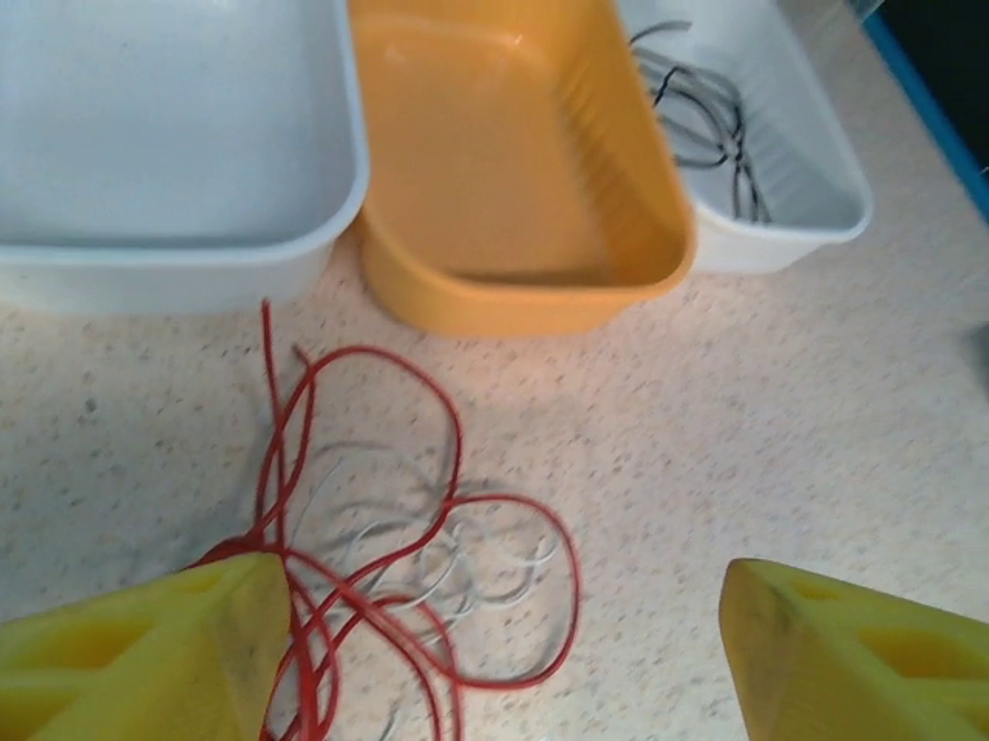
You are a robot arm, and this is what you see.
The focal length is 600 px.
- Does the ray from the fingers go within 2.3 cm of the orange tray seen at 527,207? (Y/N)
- Y
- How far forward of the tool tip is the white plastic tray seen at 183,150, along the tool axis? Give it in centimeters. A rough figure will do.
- Projected onto the approach axis, the distance from the fingertips to the white plastic tray seen at 183,150 comes to 23 cm.
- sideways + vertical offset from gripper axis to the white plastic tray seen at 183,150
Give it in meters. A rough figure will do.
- Aligning the claw with the white plastic tray seen at 183,150 in the gripper's own frame takes 0.15 m to the left and 0.04 m up.
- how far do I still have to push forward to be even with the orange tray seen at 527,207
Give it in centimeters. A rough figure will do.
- Along the tool axis, the orange tray seen at 527,207 sits beyond the tool tip by 28 cm.
